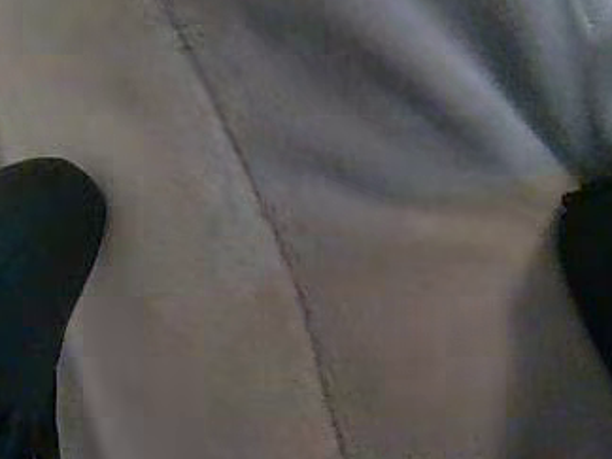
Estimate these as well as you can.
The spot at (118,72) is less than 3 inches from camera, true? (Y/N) N
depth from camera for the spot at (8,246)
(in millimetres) 81 millimetres
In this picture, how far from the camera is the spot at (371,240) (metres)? 0.100 metres
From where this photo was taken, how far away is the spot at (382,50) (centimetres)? 9.5 centimetres
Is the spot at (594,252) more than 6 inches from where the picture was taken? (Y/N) N
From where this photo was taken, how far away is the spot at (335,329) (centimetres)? 10.1 centimetres
